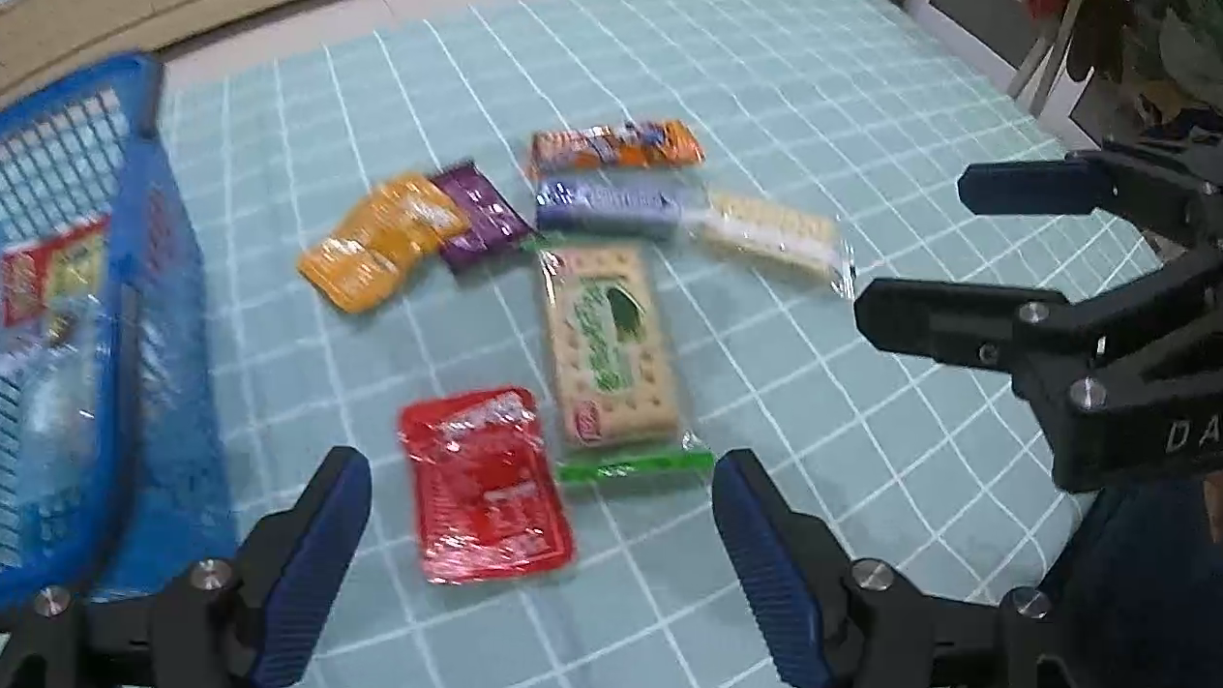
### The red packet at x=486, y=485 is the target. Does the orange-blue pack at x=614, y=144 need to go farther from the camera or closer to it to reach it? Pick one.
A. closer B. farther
A

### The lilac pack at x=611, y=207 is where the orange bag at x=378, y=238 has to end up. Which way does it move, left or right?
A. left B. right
B

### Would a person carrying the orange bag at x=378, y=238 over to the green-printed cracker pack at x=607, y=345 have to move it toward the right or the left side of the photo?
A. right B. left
A

